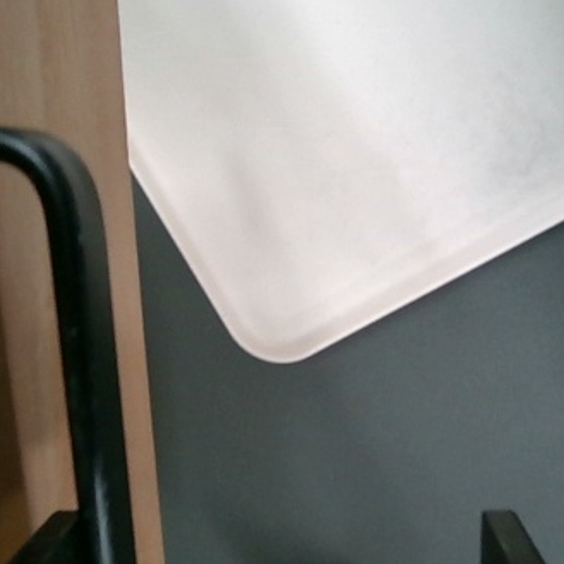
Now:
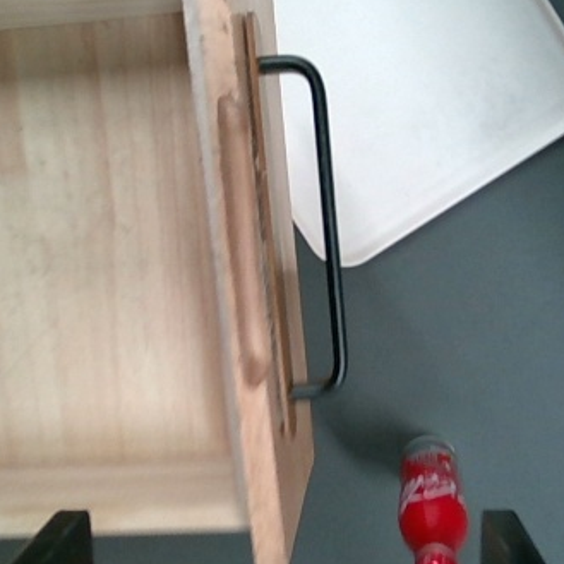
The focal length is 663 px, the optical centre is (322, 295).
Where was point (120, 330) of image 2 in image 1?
out of view
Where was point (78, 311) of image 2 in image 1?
out of view
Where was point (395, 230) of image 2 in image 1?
[353, 313]
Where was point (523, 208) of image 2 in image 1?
[547, 294]
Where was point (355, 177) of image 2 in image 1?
[299, 231]
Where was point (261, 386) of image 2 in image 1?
out of view
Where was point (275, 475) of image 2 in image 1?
out of view
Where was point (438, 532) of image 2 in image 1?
out of view
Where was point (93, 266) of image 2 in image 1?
out of view
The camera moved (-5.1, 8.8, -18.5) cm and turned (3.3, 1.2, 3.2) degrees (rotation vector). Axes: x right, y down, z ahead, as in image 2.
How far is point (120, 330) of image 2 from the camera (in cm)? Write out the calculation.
Match in image 1: out of view, so can't triangulate
Estimated depth ≈ 39.5 cm
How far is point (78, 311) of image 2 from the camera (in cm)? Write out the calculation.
Match in image 1: out of view, so can't triangulate
Estimated depth ≈ 39.5 cm
